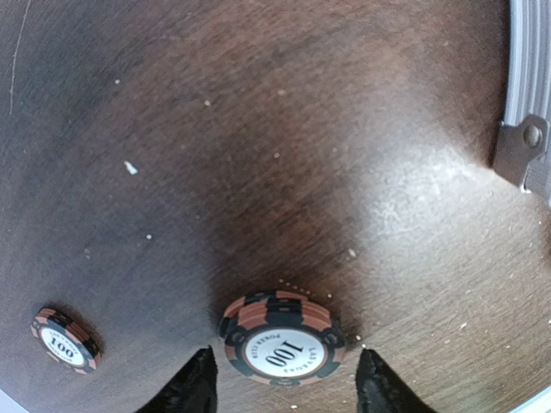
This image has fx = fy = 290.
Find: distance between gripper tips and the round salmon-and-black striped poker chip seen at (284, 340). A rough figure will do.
2 cm, roughly.
